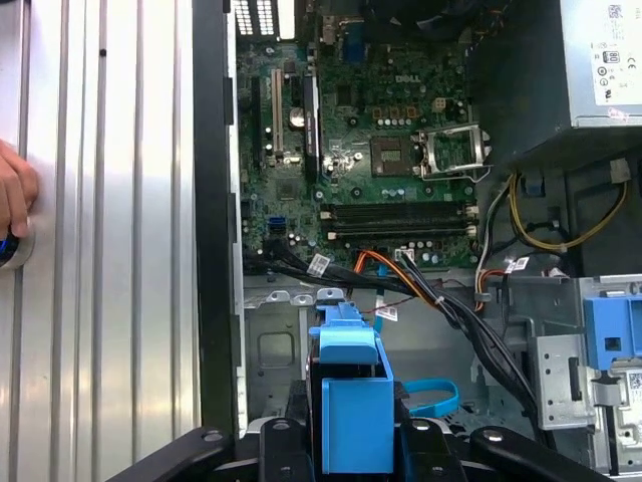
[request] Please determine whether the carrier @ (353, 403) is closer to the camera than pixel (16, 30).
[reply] yep
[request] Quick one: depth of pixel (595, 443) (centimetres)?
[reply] 26.1
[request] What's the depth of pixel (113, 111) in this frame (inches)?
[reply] 16.7
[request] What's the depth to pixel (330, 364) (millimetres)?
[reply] 124
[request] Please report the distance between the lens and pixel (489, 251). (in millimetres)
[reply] 410
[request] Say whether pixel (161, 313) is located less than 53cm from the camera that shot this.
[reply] yep
